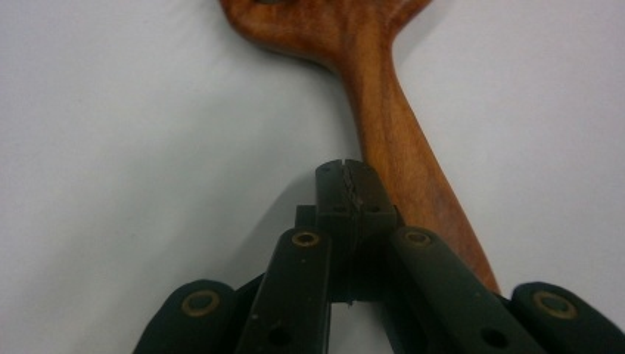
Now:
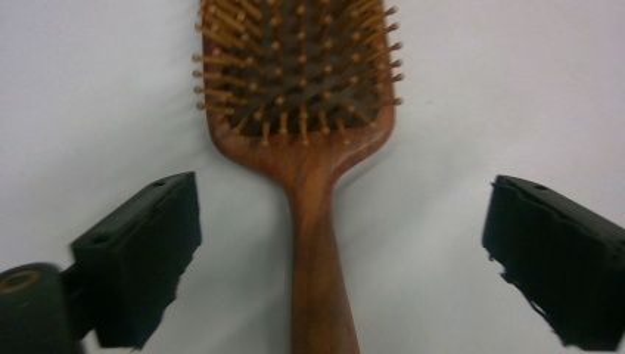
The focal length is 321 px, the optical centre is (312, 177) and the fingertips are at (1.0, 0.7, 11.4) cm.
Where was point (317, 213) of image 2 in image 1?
[380, 74]
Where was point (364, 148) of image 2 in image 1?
out of view
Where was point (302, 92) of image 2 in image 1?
out of view
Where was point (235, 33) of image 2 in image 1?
out of view
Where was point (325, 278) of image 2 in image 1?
[409, 150]
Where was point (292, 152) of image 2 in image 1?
[331, 10]
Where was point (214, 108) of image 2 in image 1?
out of view
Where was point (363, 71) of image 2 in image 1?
out of view
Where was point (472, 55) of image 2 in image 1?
out of view
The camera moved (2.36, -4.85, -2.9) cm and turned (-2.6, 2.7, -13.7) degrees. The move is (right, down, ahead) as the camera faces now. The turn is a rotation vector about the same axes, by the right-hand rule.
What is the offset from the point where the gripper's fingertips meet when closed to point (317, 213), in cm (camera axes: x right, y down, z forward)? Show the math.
In image 1: (380, 74)
Lens distortion: small
Without the rotation = (380, 74) rotated by (2.6, -2.7, 13.7) degrees = (390, 76)
Parallax in y = 76 − 213 = -137 px
Pixels from centre = 76 − 177 = -101 px
Depth = (focal length × move down − pixels from centre × move ahead) / parallax = (321 × (-4.85) − (-101) × (-2.9)) / (-137) = (-1556.85 − 292.9) / (-137) = -1849.75 / (-137) = 13.5 cm
Right of the camera = (x − centre x) × depth / focal length = (317 − 312) × 13.5 / 321 = 0.2 cm
Down from the camera = (y − centre y) × depth / focal length = (213 − 177) × 13.5 / 321 = 1.5 cm
From the fingertips = (right, down, depth) − fingertips = (0.2, 1.5, 13.5) − (1.0, 0.7, 11.4) = (-0.8, 0.8, 2.1) cm
Would closing now pinch that exact spot? no
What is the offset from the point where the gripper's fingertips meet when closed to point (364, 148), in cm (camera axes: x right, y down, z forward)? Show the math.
In image 1: out of view, so can't triangulate
Estimated depth ≈ 13.8 cm
Right of the camera = (x − centre x) × depth / focal length = (364 − 312) × 13.8 / 321 = 2.2 cm
Down from the camera = (y − centre y) × depth / focal length = (148 − 177) × 13.8 / 321 = -1.2 cm
From the fingertips = (right, down, depth) − fingertips = (2.2, -1.2, 13.8) − (1.0, 0.7, 11.4) = (1.2, -1.9, 2.4) cm
Would closing now pinch that exact spot? no
